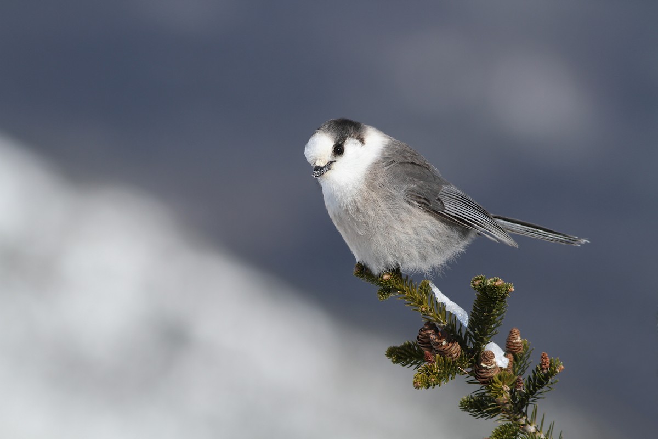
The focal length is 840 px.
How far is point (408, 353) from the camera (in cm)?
60.8
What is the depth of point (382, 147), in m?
0.730
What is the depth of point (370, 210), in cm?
68.3
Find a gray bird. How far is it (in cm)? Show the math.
Position in the image: (401, 201)
Opposite edges: (304, 154), (578, 245)
Size in pixels = √((578 − 304)² + (245 − 154)²) = 289 px
Real size ≈ 24.0 cm
Depth = focal length × real size ÷ size in pixels = 840 × 24.0 ÷ 289 = 69.8 cm
